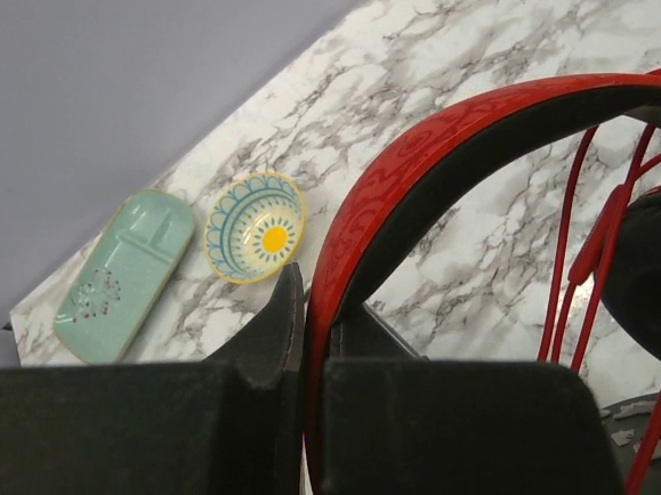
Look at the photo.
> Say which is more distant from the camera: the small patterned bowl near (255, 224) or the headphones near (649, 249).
the small patterned bowl
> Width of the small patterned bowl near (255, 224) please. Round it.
~10 cm
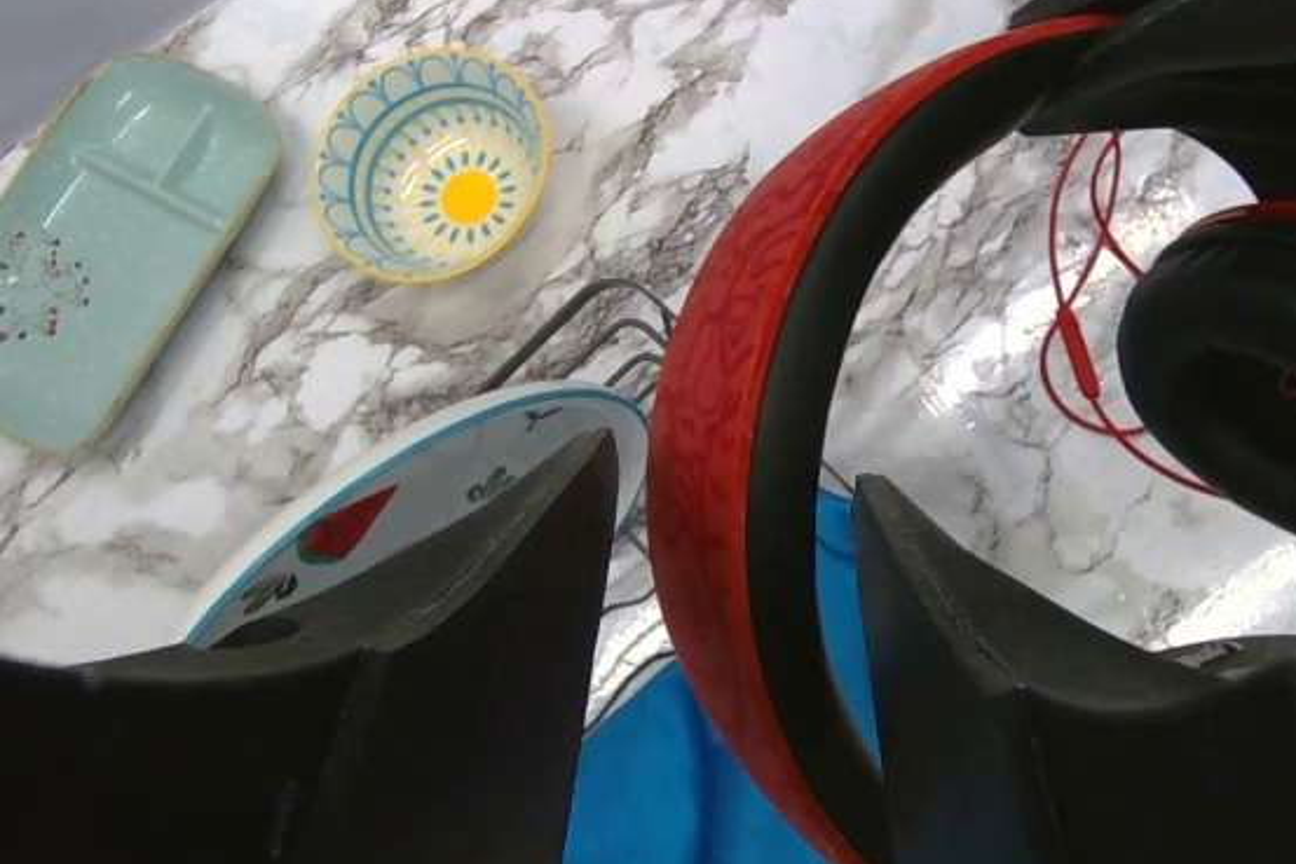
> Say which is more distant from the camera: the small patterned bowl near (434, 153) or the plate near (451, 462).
the small patterned bowl
